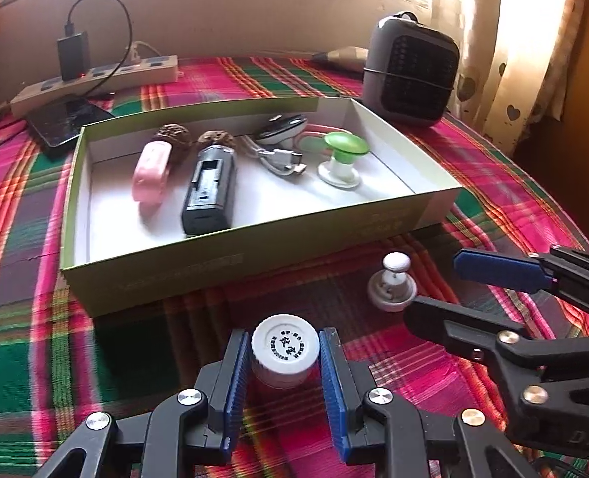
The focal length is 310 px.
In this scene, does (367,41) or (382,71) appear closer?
(382,71)

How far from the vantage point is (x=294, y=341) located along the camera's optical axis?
112 millimetres

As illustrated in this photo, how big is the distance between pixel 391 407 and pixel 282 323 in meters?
0.055

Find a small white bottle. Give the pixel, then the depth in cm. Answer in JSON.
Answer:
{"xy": [284, 349], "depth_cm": 10.9}

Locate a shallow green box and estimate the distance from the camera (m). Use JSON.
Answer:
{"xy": [233, 266], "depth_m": 0.140}

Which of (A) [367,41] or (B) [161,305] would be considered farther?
(A) [367,41]

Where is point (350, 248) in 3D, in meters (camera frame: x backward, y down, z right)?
(-0.179, 0.005, 0.033)

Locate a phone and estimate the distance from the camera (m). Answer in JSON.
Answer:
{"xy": [66, 123], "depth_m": 0.235}

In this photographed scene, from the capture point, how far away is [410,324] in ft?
0.399

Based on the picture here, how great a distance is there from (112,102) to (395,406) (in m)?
0.395

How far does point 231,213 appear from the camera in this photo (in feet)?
0.570

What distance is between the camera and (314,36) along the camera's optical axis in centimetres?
53.3

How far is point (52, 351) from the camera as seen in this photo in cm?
10.4

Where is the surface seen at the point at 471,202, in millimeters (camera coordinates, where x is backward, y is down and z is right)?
(-253, -36, 164)

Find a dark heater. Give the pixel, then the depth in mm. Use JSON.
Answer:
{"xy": [411, 71], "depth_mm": 299}

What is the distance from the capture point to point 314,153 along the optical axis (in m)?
0.253

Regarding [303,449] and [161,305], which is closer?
[303,449]

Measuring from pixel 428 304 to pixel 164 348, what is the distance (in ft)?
0.371

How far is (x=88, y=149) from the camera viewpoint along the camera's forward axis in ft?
0.615

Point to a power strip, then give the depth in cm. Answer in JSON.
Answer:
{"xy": [98, 86], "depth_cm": 31.1}

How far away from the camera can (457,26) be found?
434 millimetres

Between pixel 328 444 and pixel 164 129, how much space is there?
215 millimetres
